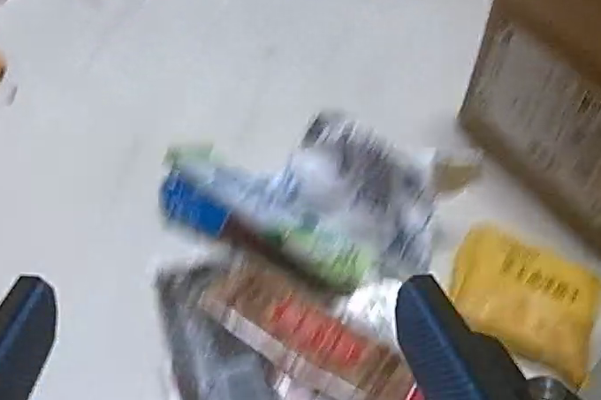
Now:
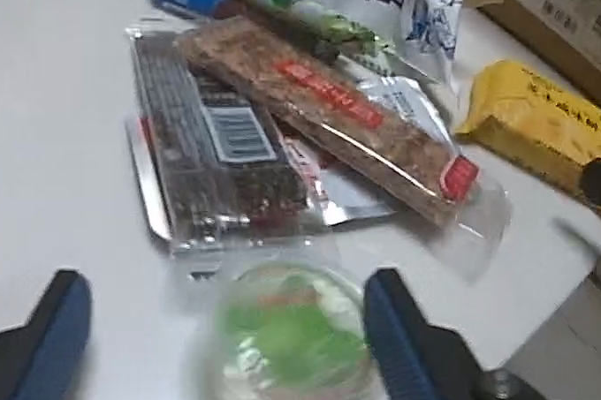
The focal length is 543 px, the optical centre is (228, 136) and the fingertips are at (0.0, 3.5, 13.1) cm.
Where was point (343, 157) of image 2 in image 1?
[327, 391]
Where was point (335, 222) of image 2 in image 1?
out of view
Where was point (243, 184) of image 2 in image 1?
out of view
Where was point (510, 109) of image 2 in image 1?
[482, 299]
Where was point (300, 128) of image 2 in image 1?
[293, 373]
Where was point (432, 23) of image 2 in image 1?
[409, 241]
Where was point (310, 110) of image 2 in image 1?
[302, 357]
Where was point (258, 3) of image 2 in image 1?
[257, 239]
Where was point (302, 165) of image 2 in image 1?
out of view
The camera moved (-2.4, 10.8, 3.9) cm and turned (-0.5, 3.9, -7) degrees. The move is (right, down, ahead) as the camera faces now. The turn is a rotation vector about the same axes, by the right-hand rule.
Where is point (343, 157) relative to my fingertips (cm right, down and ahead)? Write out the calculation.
In image 1: (327, 391)
Lens distortion: too large to triangulate
Depth by eye ≈ 18.1 cm
Right of the camera = (x - centre x) × depth / focal length = (343 - 228) × 18.1 / 543 = 3.8 cm
Down from the camera = (y - centre y) × depth / focal length = (157 - 136) × 18.1 / 543 = 0.7 cm
From the fingertips = (right, down, depth) - fingertips = (3.8, 0.7, 18.1) - (0.0, 3.5, 13.1) = (3.8, -2.8, 5.0) cm
Between the fingers? no
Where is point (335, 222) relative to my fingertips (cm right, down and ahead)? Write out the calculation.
In image 1: out of view, so can't triangulate
Depth by eye ≈ 16.6 cm
Right of the camera = (x - centre x) × depth / focal length = (335 - 228) × 16.6 / 543 = 3.3 cm
Down from the camera = (y - centre y) × depth / focal length = (222 - 136) × 16.6 / 543 = 2.6 cm
From the fingertips = (right, down, depth) - fingertips = (3.3, 2.6, 16.6) - (0.0, 3.5, 13.1) = (3.3, -0.9, 3.5) cm
Between the fingers? no
